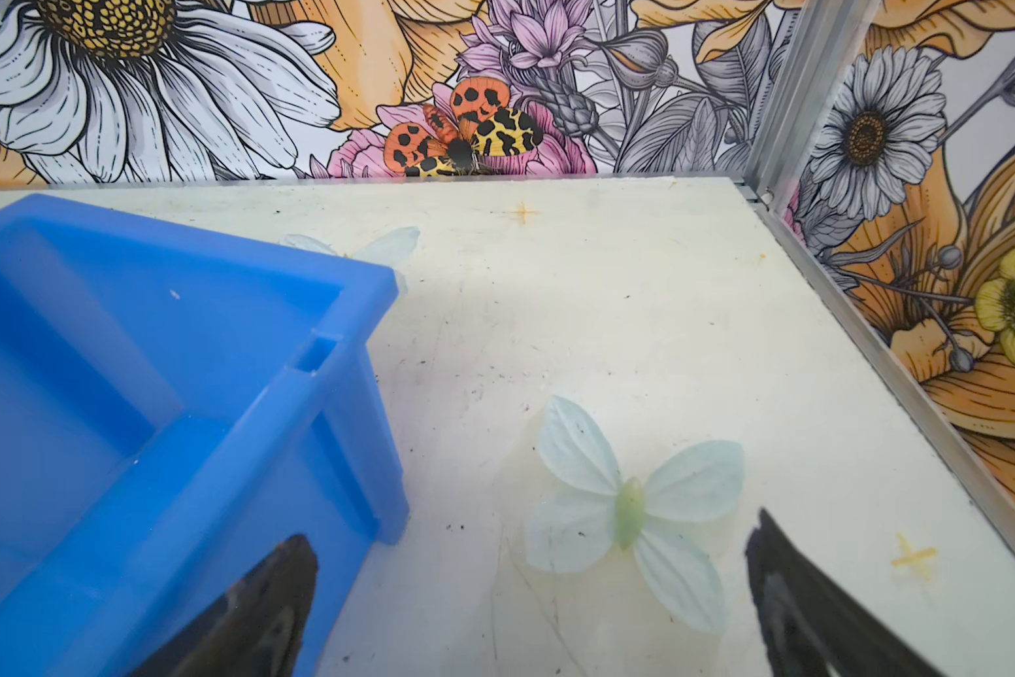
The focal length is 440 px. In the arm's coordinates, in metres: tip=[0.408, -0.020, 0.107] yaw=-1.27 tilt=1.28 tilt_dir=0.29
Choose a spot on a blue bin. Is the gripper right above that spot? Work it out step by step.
Blue bin: at (154, 424)
Spot straight below the gripper: (526, 659)
Error right in the image ≈ -0.172 m
Error up in the image ≈ 0.080 m
Image right, in the arm's axes = (cos(yaw), sin(yaw)) = (cos(-1.27), sin(-1.27)) = (0.296, -0.955)
Image up, in the arm's axes = (-sin(yaw), cos(yaw)) = (0.955, 0.296)
Move = error right × image right + error up × image up = -0.172 × (0.296, -0.955) + 0.080 × (0.955, 0.296) = (0.025, 0.188) m
New position = tip + move = (0.408, -0.020) + (0.025, 0.188) = (0.433, 0.168) m
Distance to move = √(0.025² + 0.188²) = 0.190 m
Lined up (within 0.02 m)? 0.190 ≥ 0.02, so no
